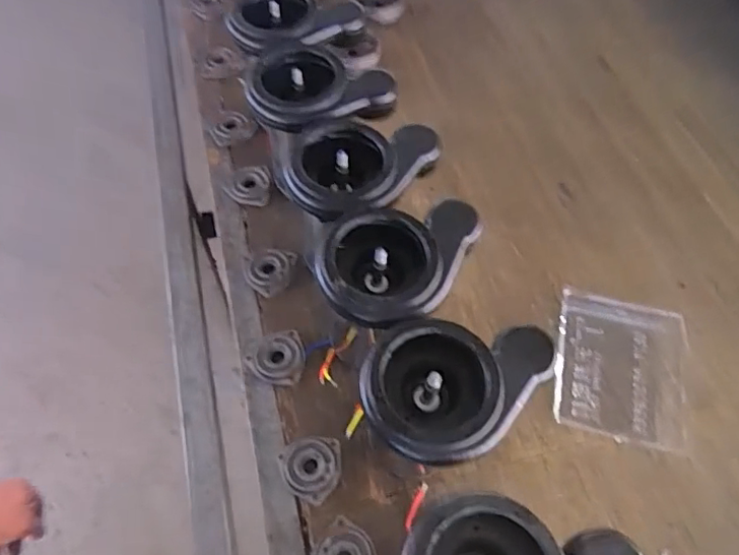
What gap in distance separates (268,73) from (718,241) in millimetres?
684

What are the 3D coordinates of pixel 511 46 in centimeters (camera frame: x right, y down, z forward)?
(26.3, -42.9, 107.8)

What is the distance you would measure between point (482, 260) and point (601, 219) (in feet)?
0.578

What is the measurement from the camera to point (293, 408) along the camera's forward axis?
2.143 ft

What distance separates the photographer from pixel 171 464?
148.2 centimetres

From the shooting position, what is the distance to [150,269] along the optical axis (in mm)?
1748

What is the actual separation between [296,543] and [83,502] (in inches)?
41.83

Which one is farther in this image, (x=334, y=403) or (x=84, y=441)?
(x=84, y=441)

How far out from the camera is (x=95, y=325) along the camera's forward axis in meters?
1.670

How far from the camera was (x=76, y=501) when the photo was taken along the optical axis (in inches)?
54.70

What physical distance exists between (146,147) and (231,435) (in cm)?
108.2

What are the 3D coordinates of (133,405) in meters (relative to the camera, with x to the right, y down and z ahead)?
(-0.646, 0.348, 1.565)

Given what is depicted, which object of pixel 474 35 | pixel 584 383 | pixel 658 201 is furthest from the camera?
pixel 474 35

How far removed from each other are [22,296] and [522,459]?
1671 millimetres

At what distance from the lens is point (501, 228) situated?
2.581 ft

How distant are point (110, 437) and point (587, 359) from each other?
1.281 m

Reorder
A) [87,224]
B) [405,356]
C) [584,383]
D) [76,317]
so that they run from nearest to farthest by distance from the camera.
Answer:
[405,356] < [584,383] < [76,317] < [87,224]

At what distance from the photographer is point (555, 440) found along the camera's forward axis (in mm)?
657

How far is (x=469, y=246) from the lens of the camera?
57.3 centimetres

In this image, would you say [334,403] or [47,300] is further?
[47,300]

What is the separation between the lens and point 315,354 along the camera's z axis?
2.250 feet

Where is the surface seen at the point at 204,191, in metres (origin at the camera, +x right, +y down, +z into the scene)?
(-0.440, -0.229, 1.528)

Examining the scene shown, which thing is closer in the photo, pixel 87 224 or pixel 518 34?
pixel 518 34
